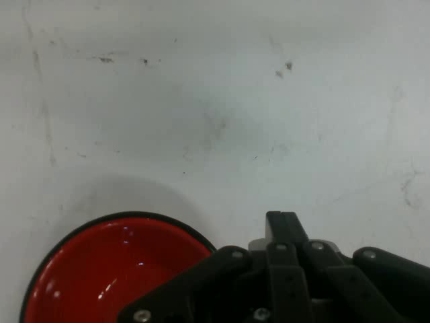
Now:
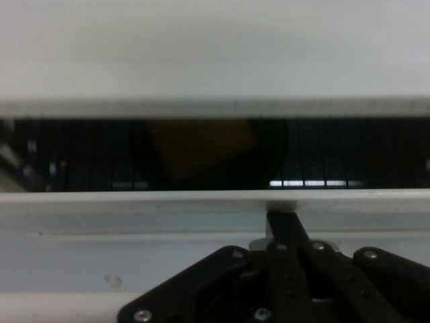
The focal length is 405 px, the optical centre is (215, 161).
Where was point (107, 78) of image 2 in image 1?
out of view
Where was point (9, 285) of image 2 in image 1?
out of view
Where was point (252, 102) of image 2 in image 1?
out of view
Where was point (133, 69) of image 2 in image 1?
out of view
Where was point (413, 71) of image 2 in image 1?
out of view
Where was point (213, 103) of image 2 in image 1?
out of view
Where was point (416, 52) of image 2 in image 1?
out of view
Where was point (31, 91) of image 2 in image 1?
out of view
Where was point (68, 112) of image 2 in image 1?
out of view
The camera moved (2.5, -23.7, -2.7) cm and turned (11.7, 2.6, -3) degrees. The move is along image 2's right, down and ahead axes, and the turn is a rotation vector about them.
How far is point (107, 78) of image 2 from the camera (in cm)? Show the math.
Match in image 1: out of view, so can't triangulate
Depth by eye ≈ 17.6 cm
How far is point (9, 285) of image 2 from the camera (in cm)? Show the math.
Match in image 1: out of view, so can't triangulate
Depth by eye ≈ 44.2 cm
